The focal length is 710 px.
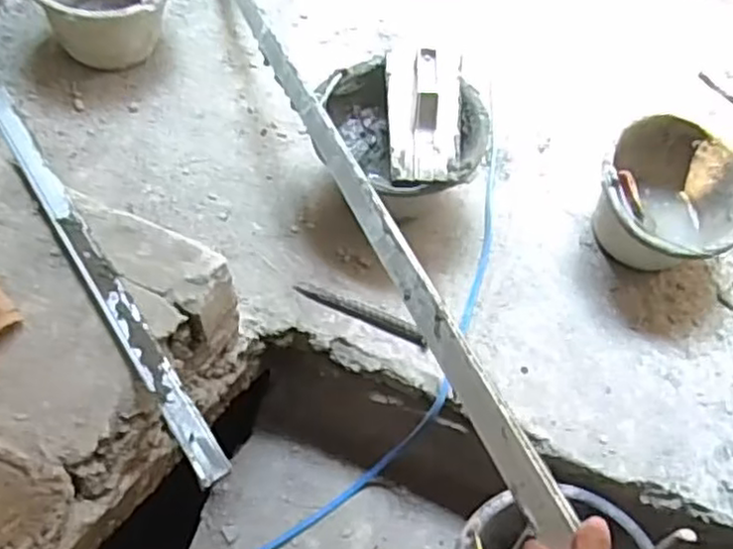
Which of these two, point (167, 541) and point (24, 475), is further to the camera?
point (167, 541)

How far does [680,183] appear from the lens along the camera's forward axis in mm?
1159

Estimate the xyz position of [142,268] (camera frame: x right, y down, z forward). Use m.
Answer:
(-0.245, -0.007, 0.780)

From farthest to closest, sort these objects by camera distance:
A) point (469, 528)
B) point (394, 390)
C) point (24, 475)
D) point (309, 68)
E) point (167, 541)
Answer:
point (167, 541), point (309, 68), point (394, 390), point (469, 528), point (24, 475)

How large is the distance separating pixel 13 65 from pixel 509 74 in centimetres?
88.1

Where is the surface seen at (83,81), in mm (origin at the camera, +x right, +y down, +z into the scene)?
(-490, -335, 1239)

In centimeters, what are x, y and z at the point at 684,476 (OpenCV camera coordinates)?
(44.3, 28.1, 98.7)

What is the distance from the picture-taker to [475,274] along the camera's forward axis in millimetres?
1111

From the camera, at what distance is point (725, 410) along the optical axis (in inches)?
40.71

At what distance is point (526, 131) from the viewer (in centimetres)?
125.2

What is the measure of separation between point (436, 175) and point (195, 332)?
0.390 m

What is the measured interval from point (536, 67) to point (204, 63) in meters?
0.615

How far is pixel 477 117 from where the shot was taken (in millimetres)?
1044

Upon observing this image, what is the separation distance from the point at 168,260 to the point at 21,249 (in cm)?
15.7

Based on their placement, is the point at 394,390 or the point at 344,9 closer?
the point at 394,390

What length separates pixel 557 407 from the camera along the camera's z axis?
3.364 feet

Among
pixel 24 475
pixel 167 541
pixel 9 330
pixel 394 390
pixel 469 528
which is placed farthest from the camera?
pixel 167 541

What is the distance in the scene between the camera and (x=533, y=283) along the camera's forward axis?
1110 millimetres

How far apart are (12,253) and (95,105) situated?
525 millimetres

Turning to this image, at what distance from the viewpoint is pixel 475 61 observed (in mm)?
1309

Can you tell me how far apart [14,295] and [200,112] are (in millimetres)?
575

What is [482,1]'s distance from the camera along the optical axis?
1.435 m

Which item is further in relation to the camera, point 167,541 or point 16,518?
point 167,541
